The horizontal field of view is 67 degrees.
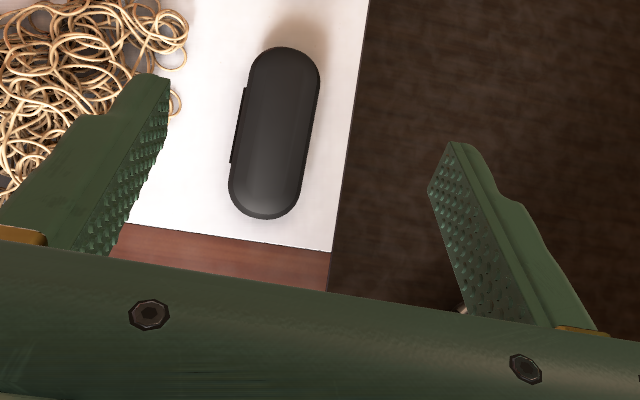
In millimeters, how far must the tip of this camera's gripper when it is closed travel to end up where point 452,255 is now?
56

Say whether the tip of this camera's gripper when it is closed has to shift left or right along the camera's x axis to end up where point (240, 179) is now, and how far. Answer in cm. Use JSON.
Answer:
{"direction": "left", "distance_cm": 5.5}

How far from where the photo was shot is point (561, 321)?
9.5 centimetres

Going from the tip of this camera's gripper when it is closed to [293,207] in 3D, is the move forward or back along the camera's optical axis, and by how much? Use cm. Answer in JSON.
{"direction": "forward", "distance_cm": 24.0}

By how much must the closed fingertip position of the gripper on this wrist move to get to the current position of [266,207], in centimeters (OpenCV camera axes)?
(-3.6, 2.5, 20.6)

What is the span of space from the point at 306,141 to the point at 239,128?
0.170 ft

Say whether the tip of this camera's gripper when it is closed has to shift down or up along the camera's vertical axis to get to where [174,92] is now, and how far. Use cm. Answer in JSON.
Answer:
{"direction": "up", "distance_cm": 6.5}

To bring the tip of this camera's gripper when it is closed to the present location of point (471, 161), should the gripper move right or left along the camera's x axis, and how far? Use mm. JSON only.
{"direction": "right", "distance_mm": 48}

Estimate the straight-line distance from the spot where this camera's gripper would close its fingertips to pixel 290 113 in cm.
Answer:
21.7

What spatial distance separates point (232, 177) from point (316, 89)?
9.4 centimetres

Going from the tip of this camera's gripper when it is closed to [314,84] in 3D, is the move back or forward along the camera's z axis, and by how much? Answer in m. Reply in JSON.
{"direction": "forward", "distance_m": 0.218}

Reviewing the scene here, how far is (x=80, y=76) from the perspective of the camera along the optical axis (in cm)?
36.8

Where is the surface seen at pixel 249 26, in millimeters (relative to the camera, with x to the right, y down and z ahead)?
(-57, -141, 392)

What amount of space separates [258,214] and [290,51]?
127mm

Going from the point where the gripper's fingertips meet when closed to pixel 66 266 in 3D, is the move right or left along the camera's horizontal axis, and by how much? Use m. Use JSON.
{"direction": "left", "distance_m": 0.029}

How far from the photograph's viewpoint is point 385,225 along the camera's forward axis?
1.152 metres

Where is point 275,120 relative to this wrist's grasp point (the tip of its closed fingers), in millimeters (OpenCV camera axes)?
(-30, -40, 209)

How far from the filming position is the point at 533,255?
11.1 centimetres

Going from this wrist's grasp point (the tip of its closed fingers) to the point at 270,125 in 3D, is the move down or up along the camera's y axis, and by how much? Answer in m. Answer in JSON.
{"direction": "up", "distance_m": 0.036}

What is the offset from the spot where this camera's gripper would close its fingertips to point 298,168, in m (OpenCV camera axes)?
(-0.013, -0.004, 0.213)
